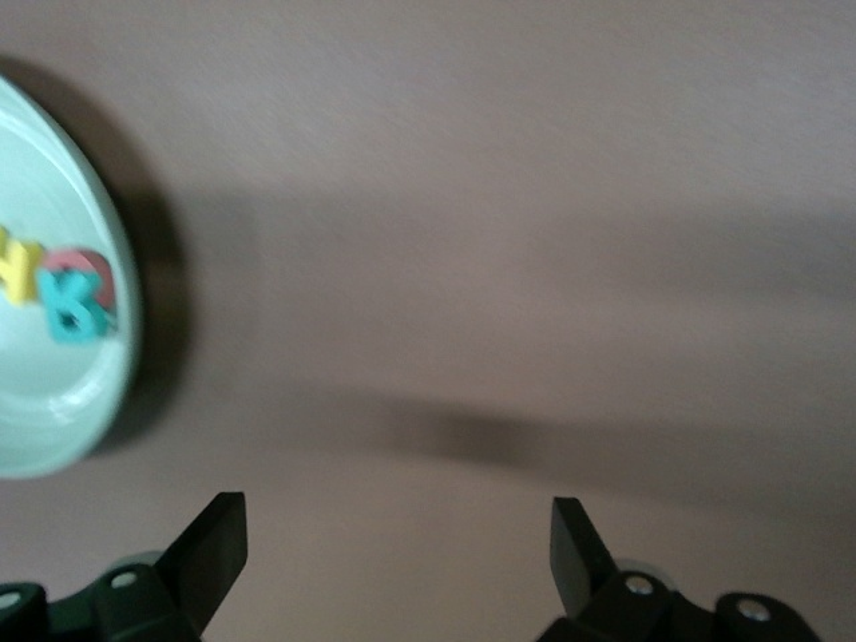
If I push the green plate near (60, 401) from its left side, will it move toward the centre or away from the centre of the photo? Toward the centre.
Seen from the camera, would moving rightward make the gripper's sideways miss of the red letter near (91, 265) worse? Yes.
